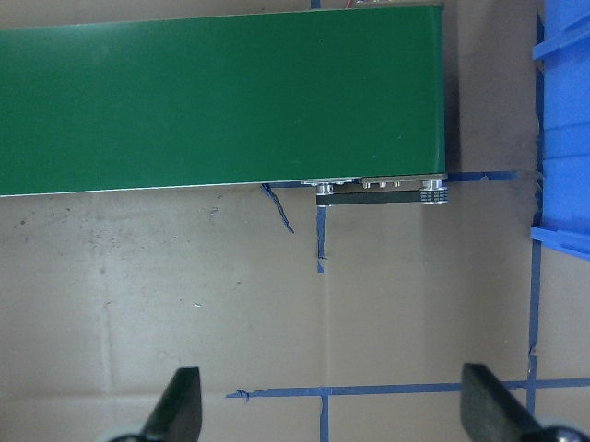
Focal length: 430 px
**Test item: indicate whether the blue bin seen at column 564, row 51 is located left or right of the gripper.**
Right.

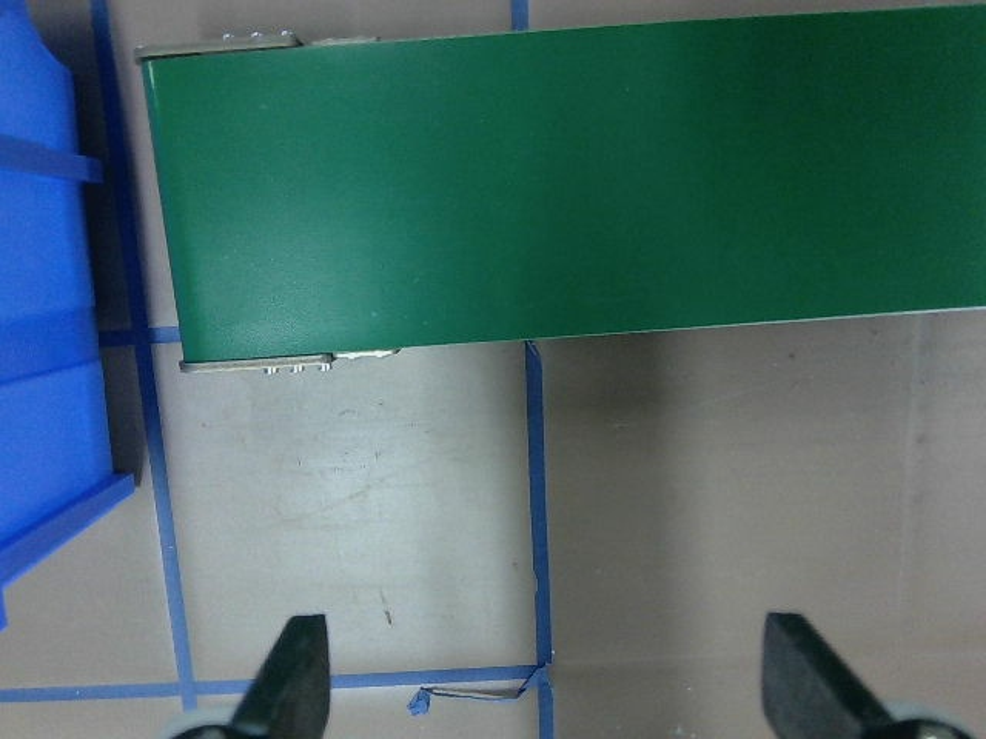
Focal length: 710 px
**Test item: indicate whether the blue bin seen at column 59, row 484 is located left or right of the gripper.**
Left.

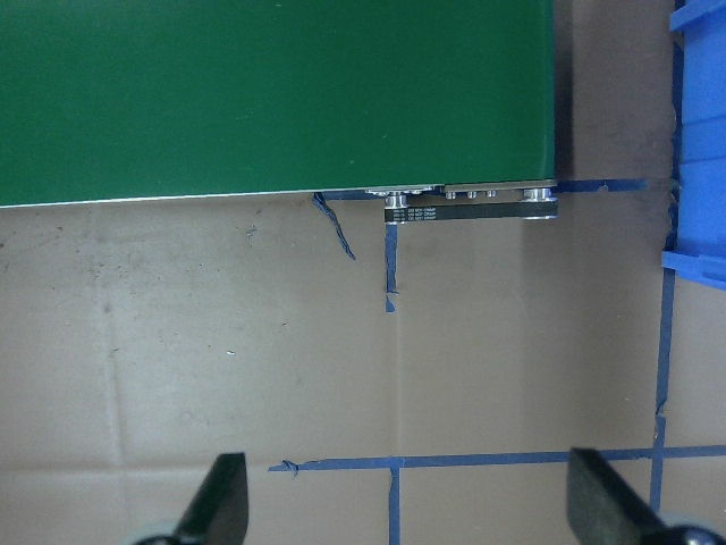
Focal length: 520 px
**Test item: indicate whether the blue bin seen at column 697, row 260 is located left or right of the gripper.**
Right.

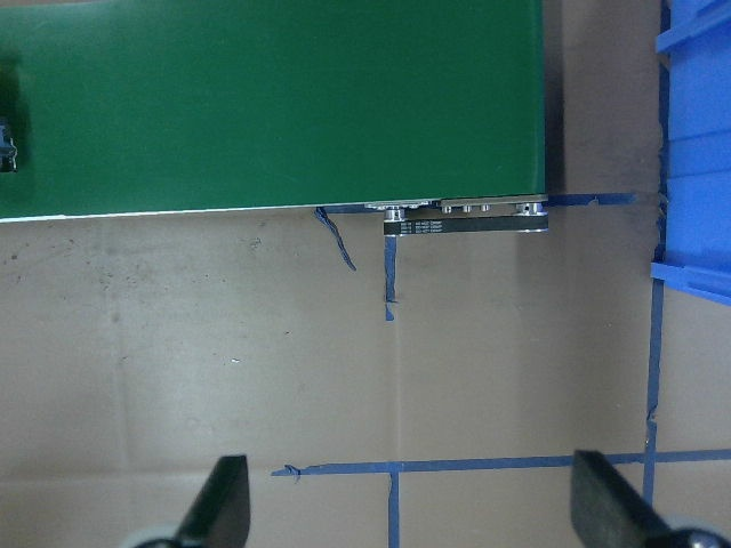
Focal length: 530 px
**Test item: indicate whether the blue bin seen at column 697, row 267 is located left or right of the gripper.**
Right.

